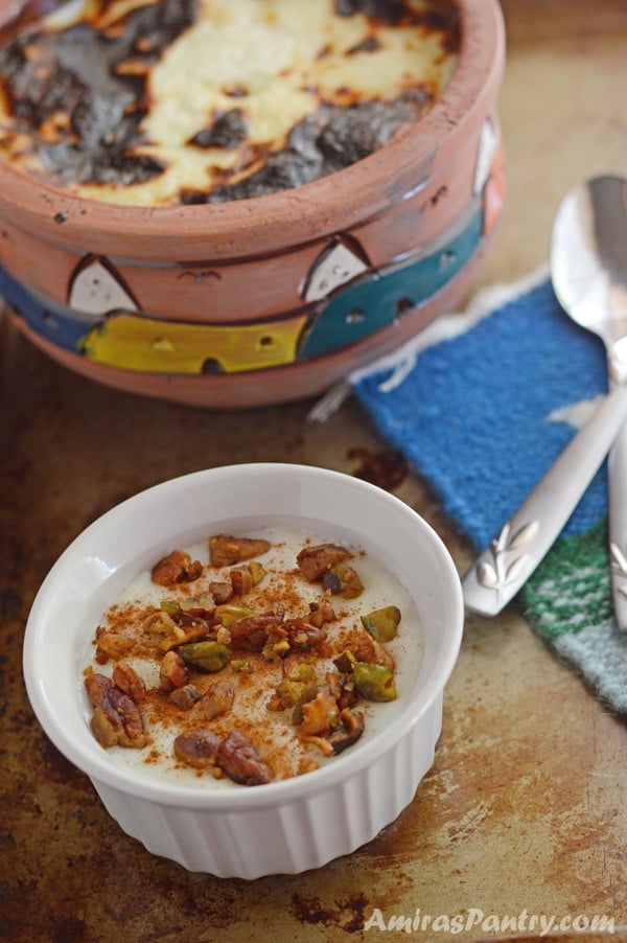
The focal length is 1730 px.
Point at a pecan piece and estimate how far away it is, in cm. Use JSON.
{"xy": [114, 714], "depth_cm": 36.8}
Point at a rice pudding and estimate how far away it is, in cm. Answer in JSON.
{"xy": [250, 660], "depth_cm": 38.0}
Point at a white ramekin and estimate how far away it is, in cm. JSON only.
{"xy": [278, 805], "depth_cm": 34.3}
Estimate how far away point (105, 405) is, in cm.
48.8
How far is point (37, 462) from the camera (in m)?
0.474
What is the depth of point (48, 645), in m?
0.374
